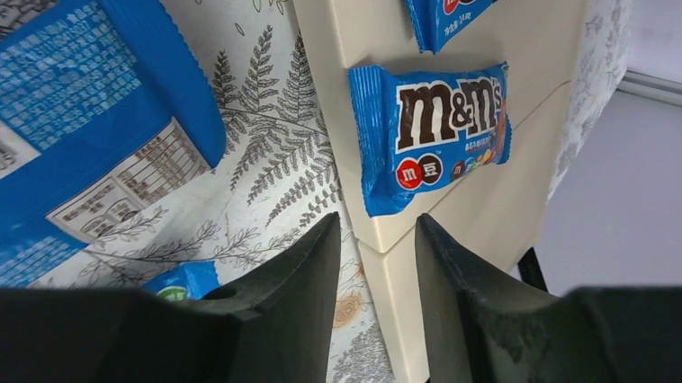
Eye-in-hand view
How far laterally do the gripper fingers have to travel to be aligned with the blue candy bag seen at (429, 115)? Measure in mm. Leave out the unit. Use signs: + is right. 22
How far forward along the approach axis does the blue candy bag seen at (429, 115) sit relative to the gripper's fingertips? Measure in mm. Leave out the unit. 43
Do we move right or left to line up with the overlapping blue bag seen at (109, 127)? left
